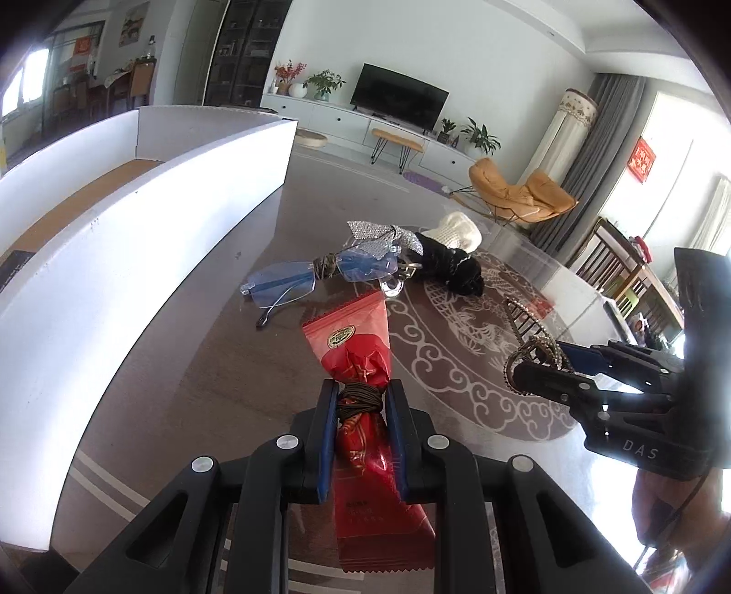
Is the long white open box at <150, 219> out past 0.2 feet from the camera? (Y/N)
Y.
Depth to the spot at <375, 114>, please. I need it in feet. Roughly is fine. Reply in plain English.
The spot at <375, 114> sits 8 feet from the camera.
which one closer to camera, the spot at <508, 121> or the red snack packet at <362, 360>? Reply in plain English.
Of the spot at <508, 121> and the red snack packet at <362, 360>, the camera is closer to the red snack packet at <362, 360>.
